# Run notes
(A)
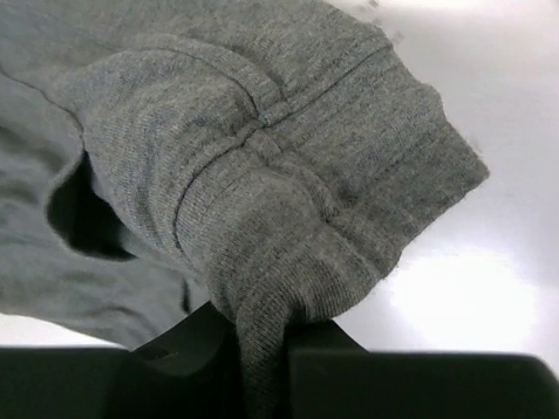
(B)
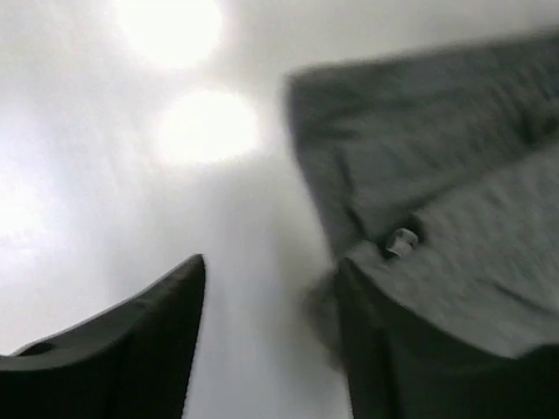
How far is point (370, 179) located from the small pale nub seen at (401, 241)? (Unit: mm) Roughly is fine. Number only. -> 32
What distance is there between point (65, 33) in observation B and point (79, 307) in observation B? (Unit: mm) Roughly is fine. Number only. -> 122
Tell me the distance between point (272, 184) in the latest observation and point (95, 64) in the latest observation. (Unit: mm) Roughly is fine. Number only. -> 94
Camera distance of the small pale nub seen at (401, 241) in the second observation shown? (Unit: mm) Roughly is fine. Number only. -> 203
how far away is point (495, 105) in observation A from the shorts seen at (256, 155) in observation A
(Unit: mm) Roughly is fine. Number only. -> 180
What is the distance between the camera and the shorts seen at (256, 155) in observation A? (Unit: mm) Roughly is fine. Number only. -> 119
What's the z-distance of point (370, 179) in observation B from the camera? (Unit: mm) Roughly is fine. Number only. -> 213
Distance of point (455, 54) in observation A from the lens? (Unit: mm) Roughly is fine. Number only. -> 239
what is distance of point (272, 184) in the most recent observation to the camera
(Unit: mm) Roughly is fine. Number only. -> 215
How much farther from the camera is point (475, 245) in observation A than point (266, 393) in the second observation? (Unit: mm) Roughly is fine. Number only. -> 47
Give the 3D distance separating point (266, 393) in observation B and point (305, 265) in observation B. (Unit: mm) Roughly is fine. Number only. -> 65
